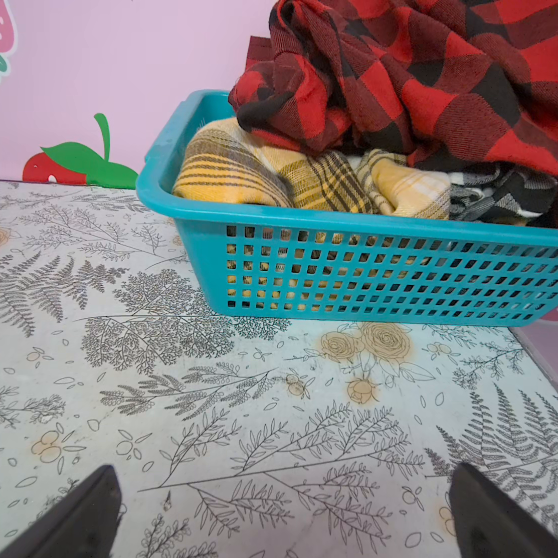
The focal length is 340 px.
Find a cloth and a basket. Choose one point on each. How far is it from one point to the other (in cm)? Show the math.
Cloth: pixel (235, 170), depth ≈ 21.1 cm
Basket: pixel (298, 264), depth ≈ 22.4 cm
Offset across the image ≈ 6.7 cm
Depth offset = 22.4 - 21.1 = 1.3 cm
Distance = √(offset across the image² + depth offset²) = √(6.7² + 1.3²) = 6.8 cm
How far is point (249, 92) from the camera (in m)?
0.243
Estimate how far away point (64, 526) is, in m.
0.072
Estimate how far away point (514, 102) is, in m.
0.230
